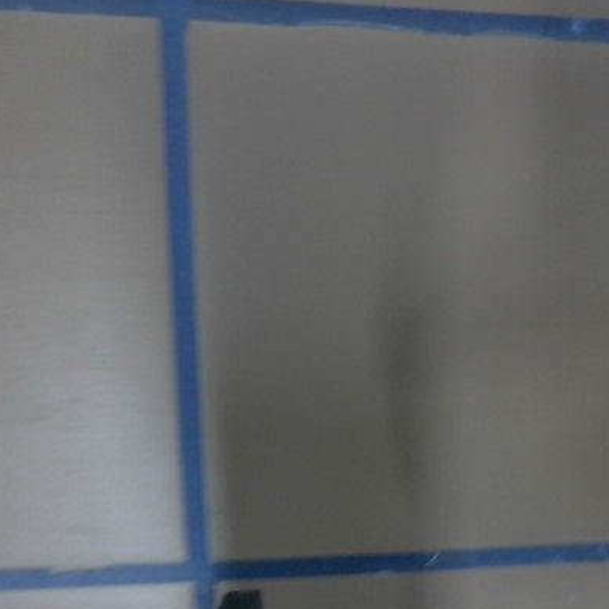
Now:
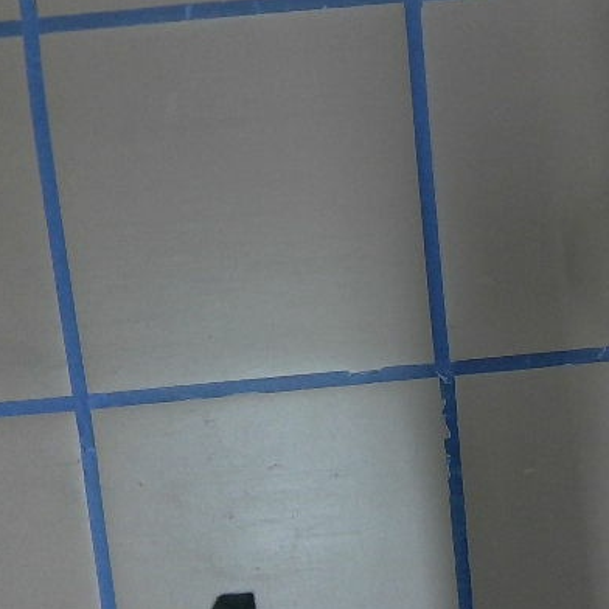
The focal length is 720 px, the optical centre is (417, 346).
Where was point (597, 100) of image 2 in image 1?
[455, 203]
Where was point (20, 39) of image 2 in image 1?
out of view
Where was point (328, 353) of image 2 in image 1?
[19, 541]
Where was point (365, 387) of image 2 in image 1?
[76, 594]
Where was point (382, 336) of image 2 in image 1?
[107, 521]
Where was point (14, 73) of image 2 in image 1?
out of view
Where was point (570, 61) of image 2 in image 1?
[421, 142]
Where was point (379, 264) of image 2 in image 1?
[108, 415]
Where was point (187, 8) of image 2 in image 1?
out of view
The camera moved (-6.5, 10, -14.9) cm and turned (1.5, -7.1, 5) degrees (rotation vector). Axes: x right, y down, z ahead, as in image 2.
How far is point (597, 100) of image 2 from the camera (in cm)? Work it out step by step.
In image 1: (455, 203)
Lens distortion: small
Without the rotation = (455, 203) rotated by (-1.5, 7.1, -5) degrees = (533, 214)
Disparity in y = 214 - 100 = 114 px
Pixels from centre = 214 - 346 = -132 px
Depth = (focal length · move down - pixels from centre · move ahead) / disparity = (720 · 10 - (-132) · (-14.9)) / 114 = (7200 - 1966.8) / 114 = 5233.2 / 114 = 45.9 cm
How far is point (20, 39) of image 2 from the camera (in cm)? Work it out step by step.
In image 1: out of view, so can't triangulate
Depth by eye ≈ 44.8 cm
